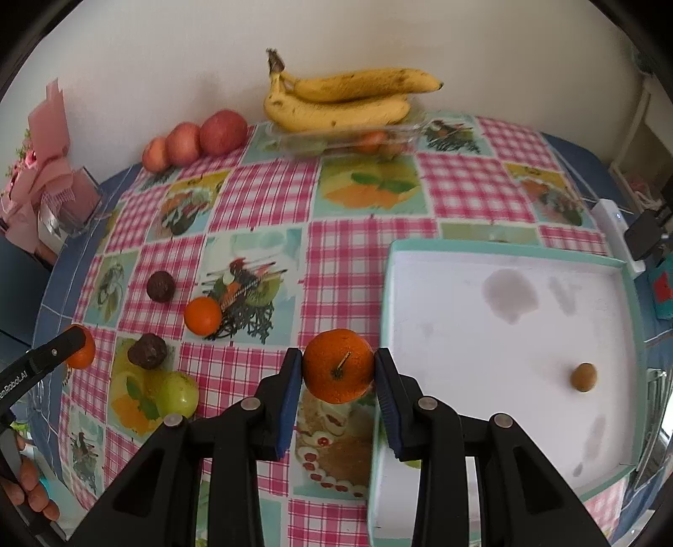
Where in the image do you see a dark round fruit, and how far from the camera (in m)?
[148,351], 0.192 m

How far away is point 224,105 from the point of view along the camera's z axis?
346 mm

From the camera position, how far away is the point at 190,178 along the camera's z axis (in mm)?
335

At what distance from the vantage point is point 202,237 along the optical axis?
0.27 metres

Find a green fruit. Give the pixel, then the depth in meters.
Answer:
(179, 392), 0.170 meters

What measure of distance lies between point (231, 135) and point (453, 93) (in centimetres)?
36.2

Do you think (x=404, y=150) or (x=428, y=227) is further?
(x=404, y=150)

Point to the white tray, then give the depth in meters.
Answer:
(505, 253), 0.189 meters

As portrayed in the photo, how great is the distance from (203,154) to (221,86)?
130 millimetres

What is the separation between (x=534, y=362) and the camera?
0.17m

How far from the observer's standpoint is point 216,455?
54 mm

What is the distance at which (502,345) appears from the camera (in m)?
0.18

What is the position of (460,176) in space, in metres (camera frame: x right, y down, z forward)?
(0.146, -0.132, 0.256)

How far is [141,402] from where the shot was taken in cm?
19.9

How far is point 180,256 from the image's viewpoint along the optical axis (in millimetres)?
268

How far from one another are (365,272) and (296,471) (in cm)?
17.8

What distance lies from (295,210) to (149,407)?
264 mm

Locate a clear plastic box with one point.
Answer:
[349, 141]

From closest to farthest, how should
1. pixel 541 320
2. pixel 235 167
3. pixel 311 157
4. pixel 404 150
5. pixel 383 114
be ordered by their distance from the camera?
pixel 541 320 → pixel 383 114 → pixel 404 150 → pixel 311 157 → pixel 235 167

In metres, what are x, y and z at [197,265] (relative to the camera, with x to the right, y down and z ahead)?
(-0.153, -0.027, 0.258)

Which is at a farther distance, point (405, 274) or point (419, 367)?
point (405, 274)
